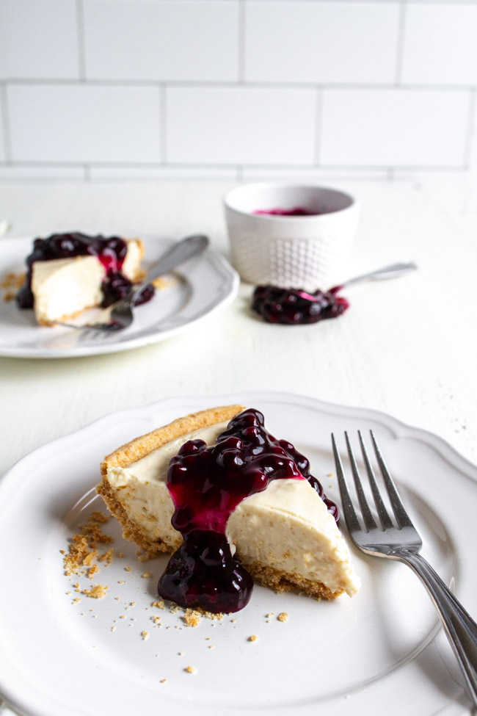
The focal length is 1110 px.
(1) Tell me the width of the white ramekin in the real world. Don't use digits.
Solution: eight centimetres
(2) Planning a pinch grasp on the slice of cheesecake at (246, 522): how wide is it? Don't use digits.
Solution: eight centimetres
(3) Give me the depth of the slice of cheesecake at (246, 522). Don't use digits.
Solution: forty-six centimetres
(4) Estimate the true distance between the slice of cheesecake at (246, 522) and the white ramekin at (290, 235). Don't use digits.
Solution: twenty-nine centimetres
